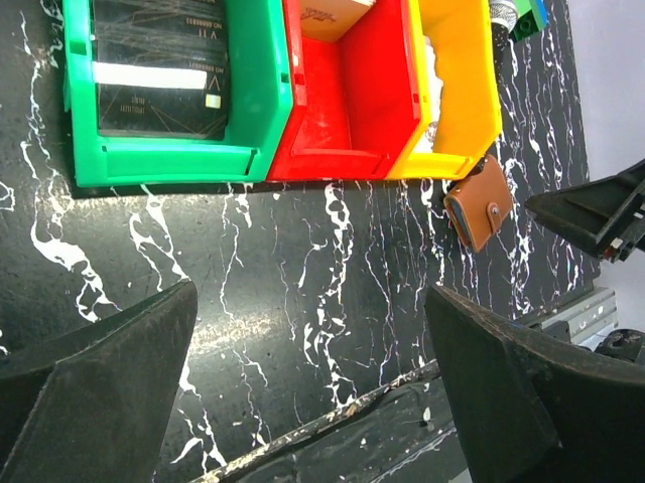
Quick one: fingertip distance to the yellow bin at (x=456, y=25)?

374 millimetres

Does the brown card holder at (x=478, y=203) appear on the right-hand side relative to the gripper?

yep

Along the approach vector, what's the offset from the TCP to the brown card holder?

251 millimetres

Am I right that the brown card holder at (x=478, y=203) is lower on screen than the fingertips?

nope

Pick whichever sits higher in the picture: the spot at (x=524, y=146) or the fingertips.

the spot at (x=524, y=146)

